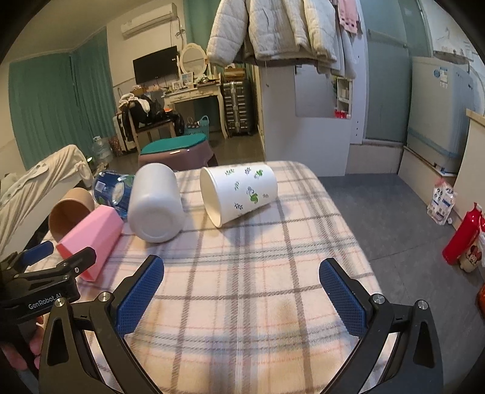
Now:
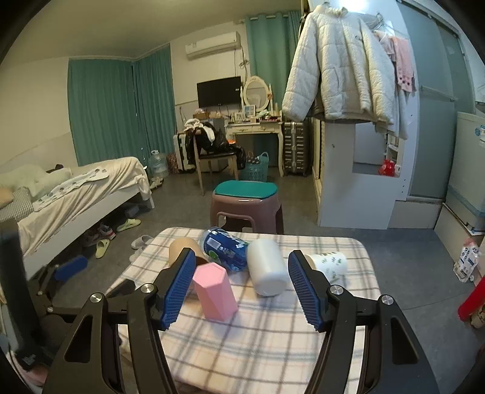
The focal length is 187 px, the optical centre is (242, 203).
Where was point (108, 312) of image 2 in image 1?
on the gripper
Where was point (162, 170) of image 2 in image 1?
[106, 155]
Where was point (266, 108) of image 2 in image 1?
[204, 73]
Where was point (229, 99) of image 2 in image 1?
[166, 71]
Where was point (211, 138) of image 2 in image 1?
[146, 109]
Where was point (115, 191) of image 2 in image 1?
[56, 183]
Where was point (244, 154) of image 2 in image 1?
[181, 120]
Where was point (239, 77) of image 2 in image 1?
[175, 47]
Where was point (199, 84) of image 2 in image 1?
[135, 61]
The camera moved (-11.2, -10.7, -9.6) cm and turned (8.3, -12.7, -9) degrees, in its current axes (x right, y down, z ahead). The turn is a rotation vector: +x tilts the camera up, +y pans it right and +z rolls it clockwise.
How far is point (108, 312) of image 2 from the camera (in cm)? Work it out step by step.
Same point in image 1: it moves with the camera, so can't triangulate
Depth by eye ≈ 5.6 cm
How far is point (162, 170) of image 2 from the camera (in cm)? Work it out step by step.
Same point in image 1: (106, 155)
Lens distortion: too large to triangulate
Depth by eye ≈ 278.0 cm
